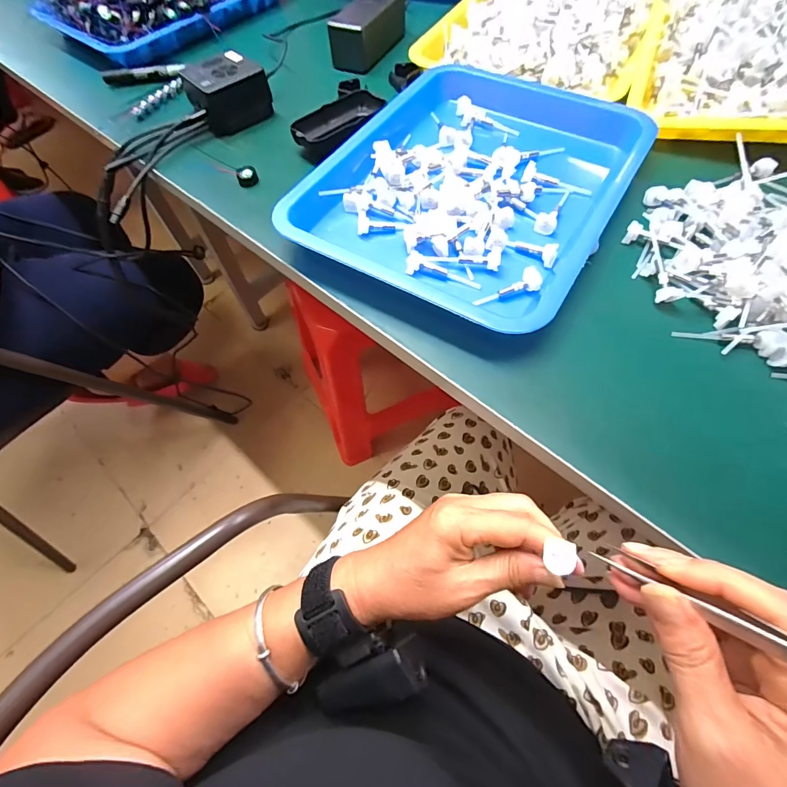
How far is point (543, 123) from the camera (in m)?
0.38
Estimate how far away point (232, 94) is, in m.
0.45
